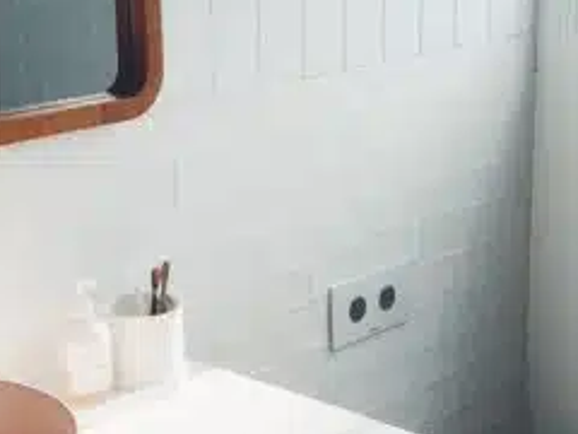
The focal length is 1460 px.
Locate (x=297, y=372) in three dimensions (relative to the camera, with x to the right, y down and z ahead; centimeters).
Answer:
(1, 24, 224)

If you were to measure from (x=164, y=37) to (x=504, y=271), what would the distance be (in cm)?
94

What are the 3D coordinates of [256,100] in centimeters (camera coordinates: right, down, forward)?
(-5, -17, 207)

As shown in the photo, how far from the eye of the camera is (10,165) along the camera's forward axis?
5.84 feet

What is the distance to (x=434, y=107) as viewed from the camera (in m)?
2.38

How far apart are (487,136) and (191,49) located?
718mm

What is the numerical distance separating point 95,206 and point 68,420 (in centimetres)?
45

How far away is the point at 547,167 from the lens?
259 centimetres

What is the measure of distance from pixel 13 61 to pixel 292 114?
1.67 ft

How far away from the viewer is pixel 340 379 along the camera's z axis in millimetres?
2317

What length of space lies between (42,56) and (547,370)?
129 cm

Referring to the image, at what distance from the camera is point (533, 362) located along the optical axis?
2.72 meters

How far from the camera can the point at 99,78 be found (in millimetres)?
1858

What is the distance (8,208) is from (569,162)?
1134mm

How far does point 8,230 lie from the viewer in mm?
1798

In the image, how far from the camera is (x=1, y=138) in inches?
68.6

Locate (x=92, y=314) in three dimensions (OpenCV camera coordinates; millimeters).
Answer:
(-247, 123, 1847)

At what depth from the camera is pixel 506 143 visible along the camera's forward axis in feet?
8.36
